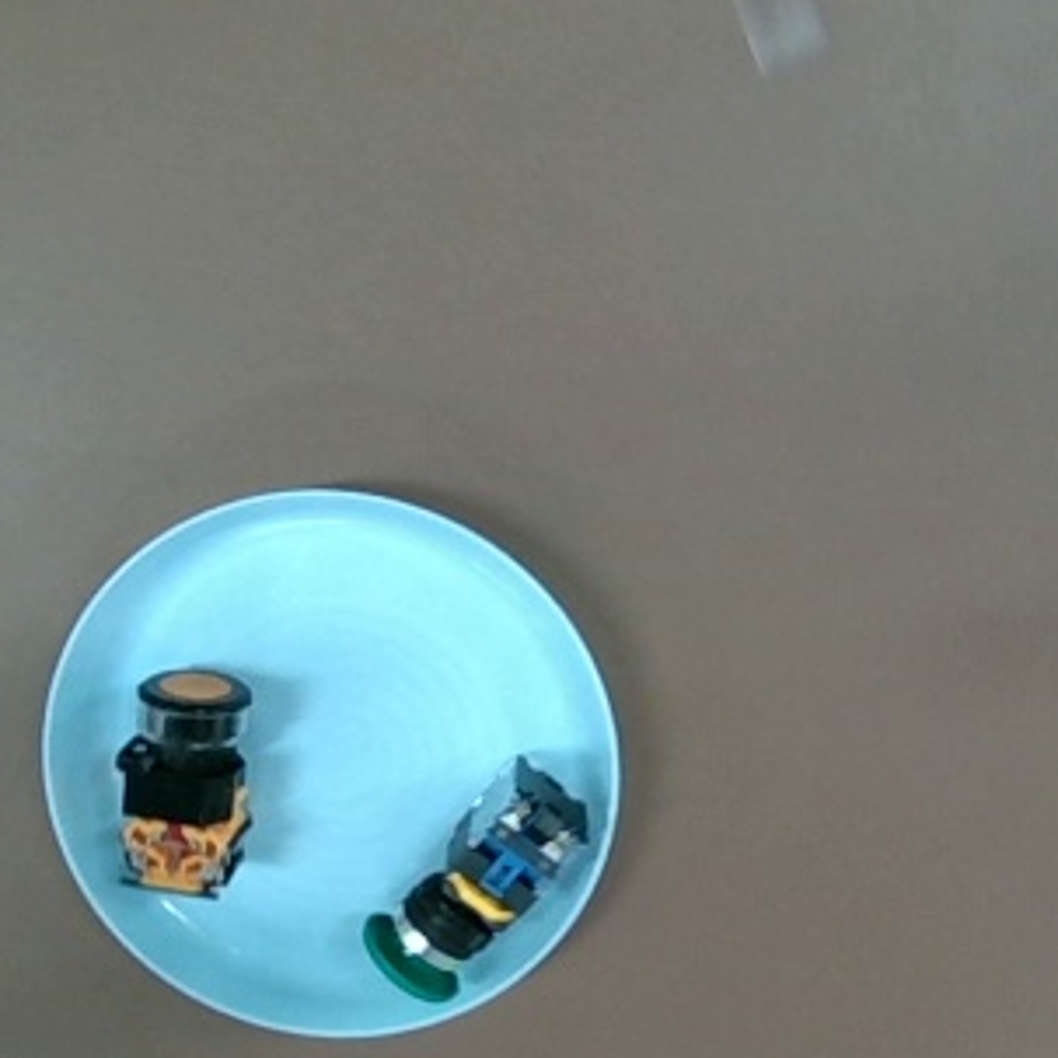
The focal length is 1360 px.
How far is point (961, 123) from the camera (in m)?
0.407
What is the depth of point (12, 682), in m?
0.445
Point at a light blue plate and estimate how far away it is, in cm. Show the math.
Pixel: (410, 661)
Endpoints: (43, 764), (616, 764)
Size in pixels = 616 - 43 = 573 px
True size ≈ 18.5 cm
Distance = focal length * true size / size in pixels = 1360 * 18.5 / 573 = 43.9 cm
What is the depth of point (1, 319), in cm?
41.7
